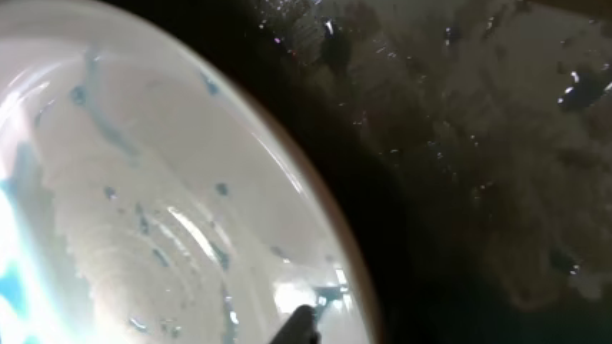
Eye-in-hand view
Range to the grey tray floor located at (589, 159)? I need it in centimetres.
8.0
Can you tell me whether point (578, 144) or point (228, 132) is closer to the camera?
point (578, 144)
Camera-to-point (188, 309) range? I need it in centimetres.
12.4
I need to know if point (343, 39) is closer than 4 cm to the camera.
no
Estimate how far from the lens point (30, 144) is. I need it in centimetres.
14.1
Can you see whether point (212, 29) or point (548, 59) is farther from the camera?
point (212, 29)
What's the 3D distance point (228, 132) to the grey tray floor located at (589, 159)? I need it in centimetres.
7.4
